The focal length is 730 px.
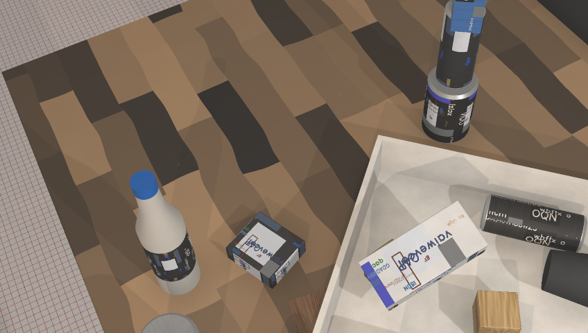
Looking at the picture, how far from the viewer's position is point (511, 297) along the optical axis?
915mm

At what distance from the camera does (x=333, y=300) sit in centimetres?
92.7

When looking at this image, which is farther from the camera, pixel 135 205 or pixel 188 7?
pixel 188 7

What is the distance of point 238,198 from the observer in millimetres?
1093

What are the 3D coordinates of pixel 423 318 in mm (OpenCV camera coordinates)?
(171, 200, 958)

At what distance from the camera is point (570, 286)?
0.913m

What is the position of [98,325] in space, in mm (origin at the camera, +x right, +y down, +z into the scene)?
(-443, 361, 1647)

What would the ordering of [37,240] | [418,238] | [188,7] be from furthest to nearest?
[37,240]
[188,7]
[418,238]

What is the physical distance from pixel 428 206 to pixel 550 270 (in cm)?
20.4

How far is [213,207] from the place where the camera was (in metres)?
1.085

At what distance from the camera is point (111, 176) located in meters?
1.131

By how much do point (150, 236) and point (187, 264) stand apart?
9.1cm

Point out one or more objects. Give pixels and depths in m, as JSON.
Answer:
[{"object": "can", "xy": [534, 223], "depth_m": 0.978}, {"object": "bottle", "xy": [163, 236], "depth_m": 0.888}, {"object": "box", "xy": [265, 250], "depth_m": 1.003}]

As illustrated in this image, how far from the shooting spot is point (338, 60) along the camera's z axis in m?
1.253

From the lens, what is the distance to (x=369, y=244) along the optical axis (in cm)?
102.8

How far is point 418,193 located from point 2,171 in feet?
4.215

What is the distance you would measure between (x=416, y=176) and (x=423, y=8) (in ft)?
1.252

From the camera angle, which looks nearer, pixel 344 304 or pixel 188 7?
pixel 344 304
